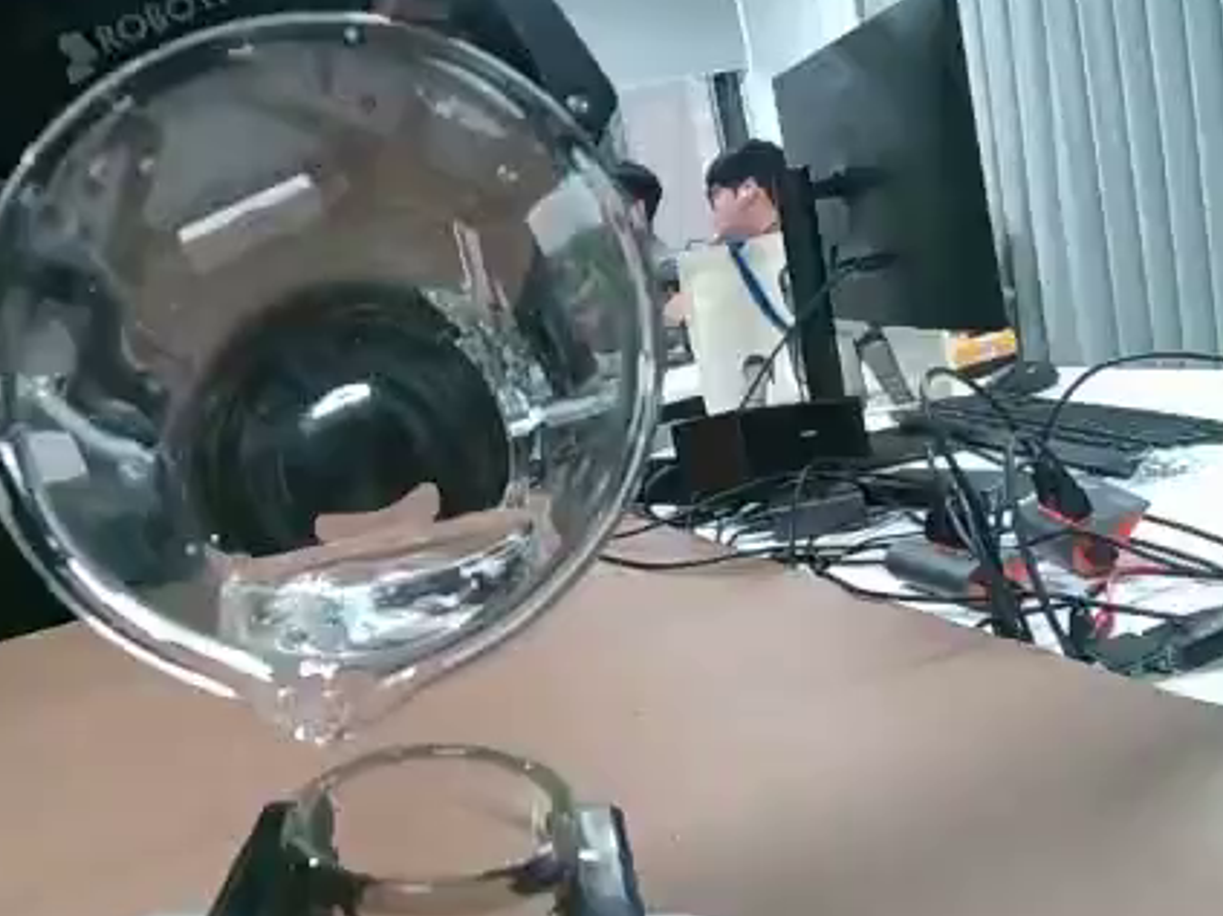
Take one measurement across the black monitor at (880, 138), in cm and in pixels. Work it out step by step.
True size ≈ 31.9 cm
Opposite edges: (862, 24), (912, 329)
Size in pixels = sqrt((912 - 862)^2 + (329 - 24)^2) = 309 px
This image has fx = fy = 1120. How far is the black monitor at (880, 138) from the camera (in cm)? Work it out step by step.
Distance from the camera = focal length * true size / size in pixels = 1120 * 31.9 / 309 = 115.6 cm
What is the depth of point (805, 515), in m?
0.997
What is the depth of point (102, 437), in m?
0.185
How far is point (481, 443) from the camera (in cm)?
19.2
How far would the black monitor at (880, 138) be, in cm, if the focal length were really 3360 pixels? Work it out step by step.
Distance from the camera = focal length * true size / size in pixels = 3360 * 31.9 / 309 = 346.9 cm
